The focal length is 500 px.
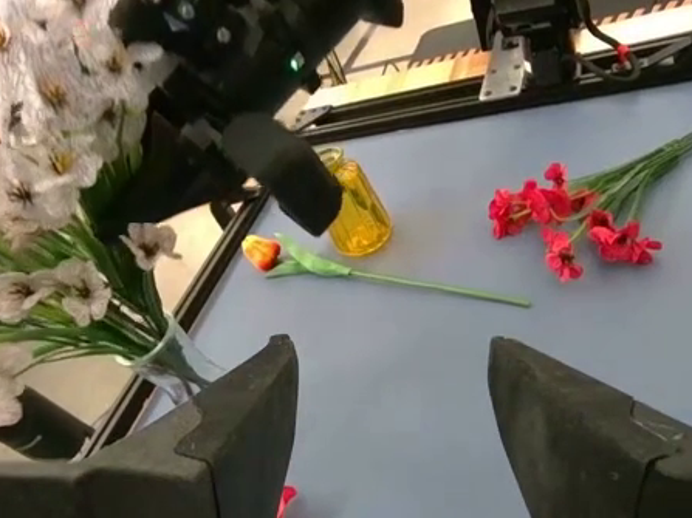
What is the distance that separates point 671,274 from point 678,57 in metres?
0.289

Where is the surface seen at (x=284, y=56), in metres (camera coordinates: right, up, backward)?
(-0.031, 0.102, -0.254)

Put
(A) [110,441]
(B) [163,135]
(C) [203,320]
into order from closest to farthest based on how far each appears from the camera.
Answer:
(B) [163,135] → (A) [110,441] → (C) [203,320]

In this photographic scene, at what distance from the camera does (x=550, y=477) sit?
0.079 meters

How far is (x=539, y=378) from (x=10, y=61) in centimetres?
21.6

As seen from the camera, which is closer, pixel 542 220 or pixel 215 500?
pixel 215 500

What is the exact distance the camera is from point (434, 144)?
0.627m

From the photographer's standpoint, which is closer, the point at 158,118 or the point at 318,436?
the point at 158,118

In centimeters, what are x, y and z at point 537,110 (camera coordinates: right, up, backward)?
(22.6, 17.5, -59.2)

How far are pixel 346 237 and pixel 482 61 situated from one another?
0.375m

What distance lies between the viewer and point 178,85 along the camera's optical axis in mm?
237

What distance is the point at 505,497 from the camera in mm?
313

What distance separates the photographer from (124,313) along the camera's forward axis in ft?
0.985

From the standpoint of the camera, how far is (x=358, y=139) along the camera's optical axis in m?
0.706

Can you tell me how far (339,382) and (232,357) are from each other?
5.09 inches

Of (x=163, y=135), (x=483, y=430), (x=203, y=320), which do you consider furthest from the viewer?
(x=203, y=320)

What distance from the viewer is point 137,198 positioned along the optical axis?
0.254 metres

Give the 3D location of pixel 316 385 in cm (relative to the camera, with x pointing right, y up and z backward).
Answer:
(-2.6, -11.0, -43.4)

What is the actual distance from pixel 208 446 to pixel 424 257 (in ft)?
1.455

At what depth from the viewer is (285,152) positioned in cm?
20.6

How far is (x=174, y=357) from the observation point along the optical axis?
0.342 metres

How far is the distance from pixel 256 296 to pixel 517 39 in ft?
1.401

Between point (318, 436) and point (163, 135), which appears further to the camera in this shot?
point (318, 436)
